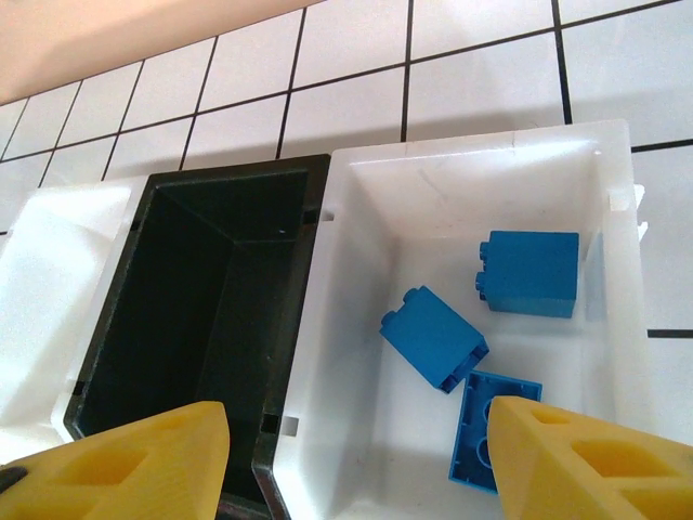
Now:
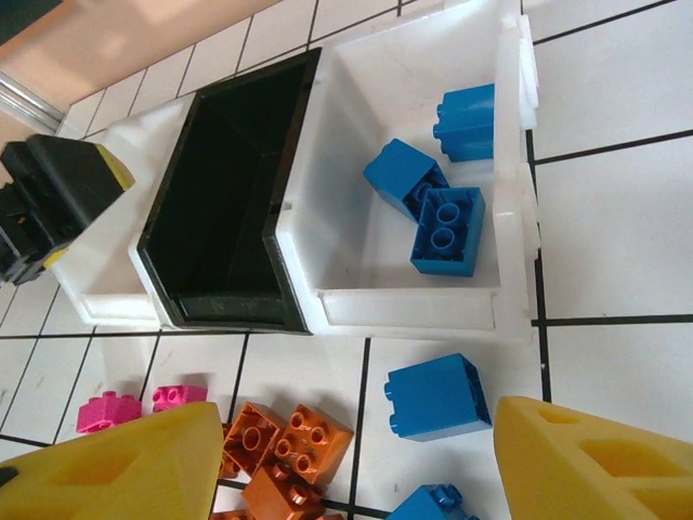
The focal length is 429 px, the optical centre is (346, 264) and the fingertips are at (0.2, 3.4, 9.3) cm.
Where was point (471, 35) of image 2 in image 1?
[542, 176]
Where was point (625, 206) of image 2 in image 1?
out of view
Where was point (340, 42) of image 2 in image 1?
[359, 158]
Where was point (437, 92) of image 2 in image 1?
[477, 217]
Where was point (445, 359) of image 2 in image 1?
out of view
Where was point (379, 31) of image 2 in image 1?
[415, 156]
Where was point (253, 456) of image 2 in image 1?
out of view
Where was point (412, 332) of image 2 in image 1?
out of view
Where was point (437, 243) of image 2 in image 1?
[485, 457]
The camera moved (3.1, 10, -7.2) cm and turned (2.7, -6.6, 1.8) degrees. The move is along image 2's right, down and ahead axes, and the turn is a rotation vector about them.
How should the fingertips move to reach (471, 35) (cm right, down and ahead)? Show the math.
Match in image 1: (542, 176)
Lens distortion: small
With the camera's turn undone = (542, 176) rotated by (-2.7, 6.6, -1.8) degrees = (600, 185)
Disparity in y = 185 - 35 = 150 px
Pixels from centre = 185 - 264 = -79 px
Depth = (focal length * move down - pixels from centre * move ahead) / disparity = (429 * 10 - (-79) * (-7.2)) / 150 = (4290 - 568.8) / 150 = 3721.2 / 150 = 24.8 cm
Right of the camera: about 7.3 cm
Down from the camera: about -13.4 cm
Offset = (right, down, depth) - fingertips = (7.3, -13.4, 24.8) - (0.2, 3.4, 9.3) = (7.1, -16.8, 15.5) cm
Between the fingers? no
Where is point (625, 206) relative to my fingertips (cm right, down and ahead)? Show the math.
Match in image 1: out of view, so can't triangulate
Depth: about 22.3 cm
Right of the camera: about 14.7 cm
Down from the camera: about -3.1 cm
Offset = (right, down, depth) - fingertips = (14.7, -3.1, 22.3) - (0.2, 3.4, 9.3) = (14.5, -6.5, 13.0) cm
Between the fingers? no
